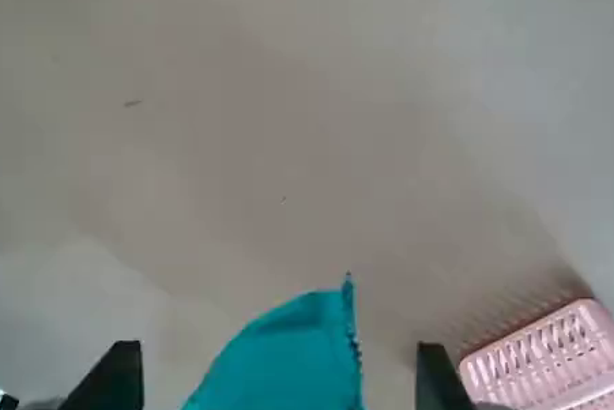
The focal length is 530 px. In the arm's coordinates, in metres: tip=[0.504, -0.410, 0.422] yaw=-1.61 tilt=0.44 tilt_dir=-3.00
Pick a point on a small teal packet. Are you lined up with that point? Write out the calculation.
Small teal packet: at (278, 395)
Spot straight below the gripper: (271, 5)
Gap right in the image ≈ -0.002 m
Gap up in the image ≈ -0.023 m
Image right, in the arm's axes = (cos(yaw), sin(yaw)) = (cos(-1.61), sin(-1.61)) = (-0.039, -0.999)
Image up, in the arm's axes = (-sin(yaw), cos(yaw)) = (0.999, -0.039)
Move = gap right · image right + gap up · image up = -0.002 · (-0.039, -0.999) + (-0.023) · (0.999, -0.039) = (-0.023, 0.003) m
New position = tip + move = (0.504, -0.410) + (-0.023, 0.003) = (0.481, -0.407) m
Length of the move = √((-0.023)² + 0.003²) = 0.023 m
Lined up (within 0.02 m)? 0.023 ≥ 0.02, so no
